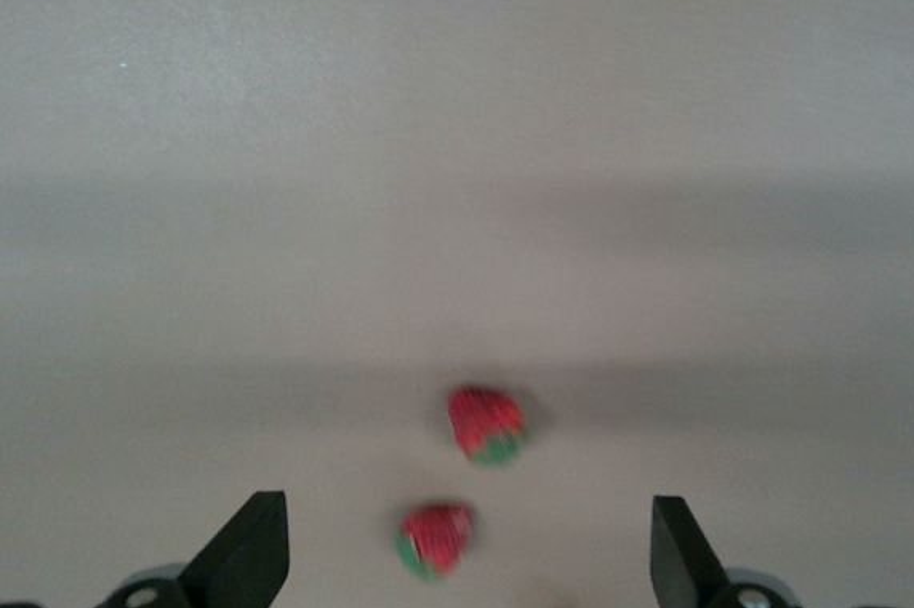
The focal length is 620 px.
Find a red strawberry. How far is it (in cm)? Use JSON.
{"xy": [436, 530], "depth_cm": 29.1}
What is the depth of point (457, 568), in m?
0.316
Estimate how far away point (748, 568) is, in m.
0.313
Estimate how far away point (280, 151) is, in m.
0.264
